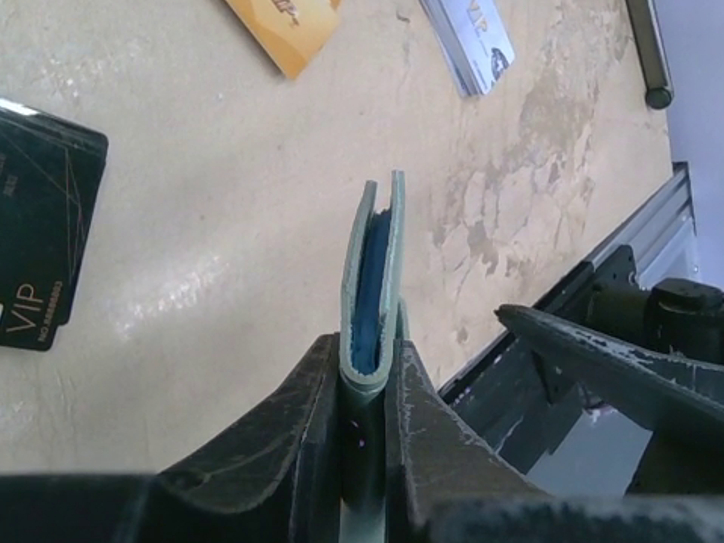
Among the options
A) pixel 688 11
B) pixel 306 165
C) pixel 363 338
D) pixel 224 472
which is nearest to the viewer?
pixel 224 472

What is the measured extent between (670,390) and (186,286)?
9.20 inches

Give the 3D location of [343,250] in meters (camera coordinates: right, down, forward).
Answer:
(-0.010, -0.013, 0.401)

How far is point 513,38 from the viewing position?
1.682ft

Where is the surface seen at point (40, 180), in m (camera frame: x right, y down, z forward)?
(-0.130, -0.037, 0.269)

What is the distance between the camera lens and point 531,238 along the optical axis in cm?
55.1

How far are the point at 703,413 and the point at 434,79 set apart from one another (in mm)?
334

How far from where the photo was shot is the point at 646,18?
65.5cm

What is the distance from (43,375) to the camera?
11.26 inches

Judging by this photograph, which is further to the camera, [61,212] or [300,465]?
[61,212]

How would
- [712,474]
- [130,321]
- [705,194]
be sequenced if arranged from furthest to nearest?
[705,194] → [130,321] → [712,474]

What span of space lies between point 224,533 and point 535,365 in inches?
21.23

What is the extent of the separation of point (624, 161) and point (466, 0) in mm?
317

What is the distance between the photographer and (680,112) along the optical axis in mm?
751

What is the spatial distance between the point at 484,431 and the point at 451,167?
208 mm

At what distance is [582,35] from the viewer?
0.593m

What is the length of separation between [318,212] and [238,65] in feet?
0.308

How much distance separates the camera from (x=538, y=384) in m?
0.559

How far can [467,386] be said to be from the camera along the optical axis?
0.497 m

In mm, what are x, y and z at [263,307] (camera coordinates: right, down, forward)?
(-53, 20, 363)

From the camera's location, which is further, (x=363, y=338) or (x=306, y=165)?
(x=306, y=165)

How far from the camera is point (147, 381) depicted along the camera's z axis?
31.9 cm

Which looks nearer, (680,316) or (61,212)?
(61,212)
